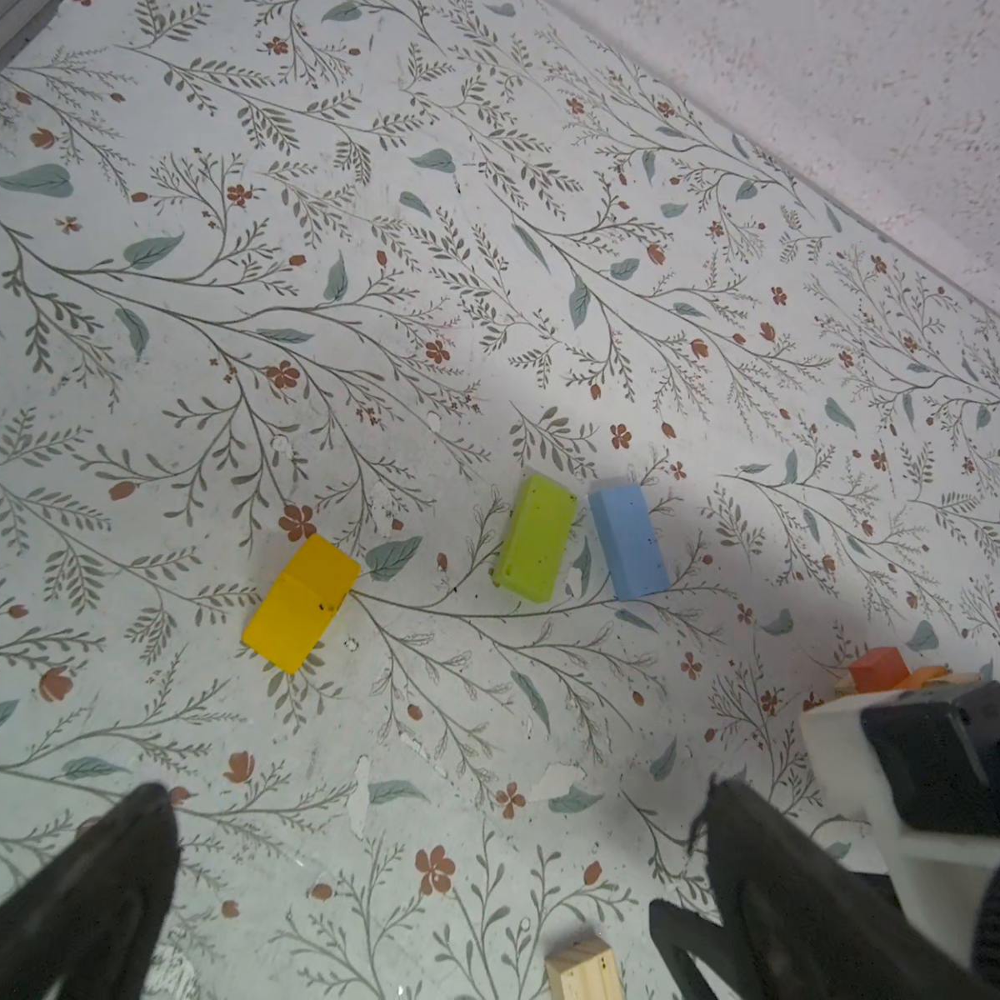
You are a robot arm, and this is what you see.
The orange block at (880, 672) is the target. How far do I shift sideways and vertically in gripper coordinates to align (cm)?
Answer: Aligning the claw with the orange block at (880, 672) in the gripper's own frame takes 26 centimetres to the right and 15 centimetres down.
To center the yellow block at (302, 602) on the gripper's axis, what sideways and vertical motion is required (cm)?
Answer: To center the yellow block at (302, 602) on the tool axis, the gripper moves 6 centimetres to the left and 6 centimetres down.
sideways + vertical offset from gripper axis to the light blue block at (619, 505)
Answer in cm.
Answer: You'd move 10 centimetres to the right and 7 centimetres down.
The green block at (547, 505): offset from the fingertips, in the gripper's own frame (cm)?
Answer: The fingertips will meet the green block at (547, 505) after a gripper-frame move of 6 centimetres to the right, 6 centimetres down and 22 centimetres forward.
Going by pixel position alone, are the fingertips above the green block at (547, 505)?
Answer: No.
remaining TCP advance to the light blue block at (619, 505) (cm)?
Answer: Still 23 centimetres.
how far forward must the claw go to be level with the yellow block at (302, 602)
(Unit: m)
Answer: That'd be 0.14 metres.
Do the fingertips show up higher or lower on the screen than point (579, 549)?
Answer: In the image, the fingertips appear lower than point (579, 549).
